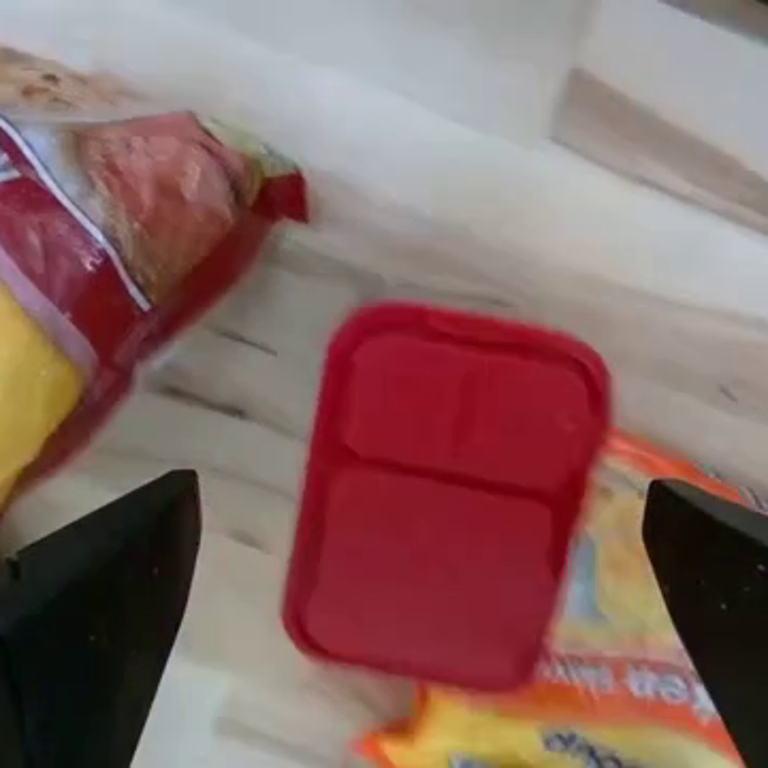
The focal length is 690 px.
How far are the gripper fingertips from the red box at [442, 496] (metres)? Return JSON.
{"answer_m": 0.006}
